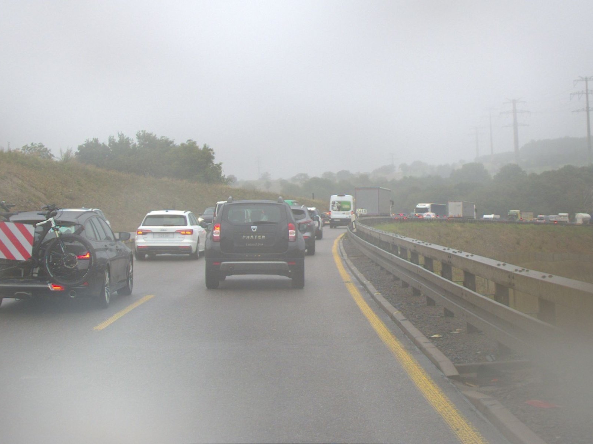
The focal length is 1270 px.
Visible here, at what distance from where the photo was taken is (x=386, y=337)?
14.6 metres

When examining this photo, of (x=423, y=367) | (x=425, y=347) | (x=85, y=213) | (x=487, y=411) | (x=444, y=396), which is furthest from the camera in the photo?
(x=85, y=213)

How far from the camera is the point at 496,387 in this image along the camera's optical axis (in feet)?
35.8

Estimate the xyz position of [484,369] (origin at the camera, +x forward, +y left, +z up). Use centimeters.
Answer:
(1139, -168, -132)

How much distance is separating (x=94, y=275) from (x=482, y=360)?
21.9 feet

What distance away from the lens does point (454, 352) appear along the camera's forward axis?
1256 centimetres

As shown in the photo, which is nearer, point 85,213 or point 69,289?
point 69,289

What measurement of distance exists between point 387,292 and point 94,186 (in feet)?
19.3

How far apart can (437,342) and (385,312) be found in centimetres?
433

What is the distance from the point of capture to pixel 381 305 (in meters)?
19.3

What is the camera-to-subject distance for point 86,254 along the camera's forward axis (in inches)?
660

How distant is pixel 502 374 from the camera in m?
11.3

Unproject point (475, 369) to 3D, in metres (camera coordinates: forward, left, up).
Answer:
(11.34, -1.59, -1.31)

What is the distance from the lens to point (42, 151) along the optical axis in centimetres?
1670

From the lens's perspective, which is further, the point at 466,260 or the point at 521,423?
the point at 466,260

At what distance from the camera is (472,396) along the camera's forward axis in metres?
10.3

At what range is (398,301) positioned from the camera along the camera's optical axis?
63.0 ft

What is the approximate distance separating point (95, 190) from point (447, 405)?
823 centimetres

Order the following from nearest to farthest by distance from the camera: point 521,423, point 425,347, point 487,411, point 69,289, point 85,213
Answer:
point 521,423 < point 487,411 < point 425,347 < point 69,289 < point 85,213

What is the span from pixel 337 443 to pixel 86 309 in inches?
357

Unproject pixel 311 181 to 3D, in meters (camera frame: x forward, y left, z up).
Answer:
(22.04, -0.27, 0.71)

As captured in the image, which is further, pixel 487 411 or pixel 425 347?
pixel 425 347

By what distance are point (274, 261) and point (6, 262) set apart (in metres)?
6.41
